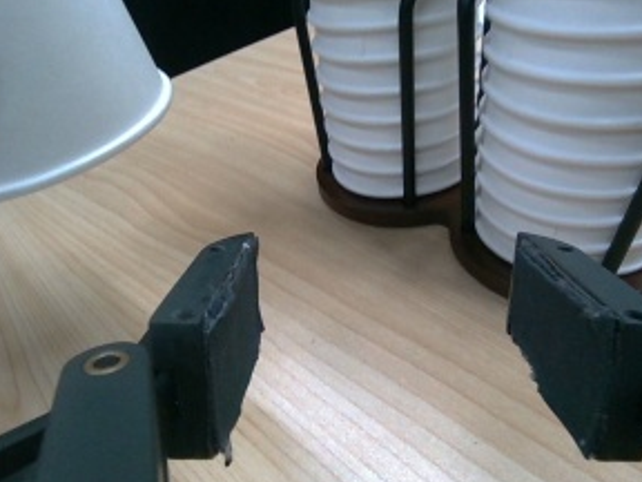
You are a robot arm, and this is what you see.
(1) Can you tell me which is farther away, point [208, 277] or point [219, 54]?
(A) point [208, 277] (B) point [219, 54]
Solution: (B)
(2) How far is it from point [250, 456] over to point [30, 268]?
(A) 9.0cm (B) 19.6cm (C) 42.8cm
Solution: (B)
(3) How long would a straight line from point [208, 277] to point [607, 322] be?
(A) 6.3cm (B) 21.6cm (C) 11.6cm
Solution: (A)
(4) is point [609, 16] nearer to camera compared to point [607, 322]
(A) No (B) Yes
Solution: (A)
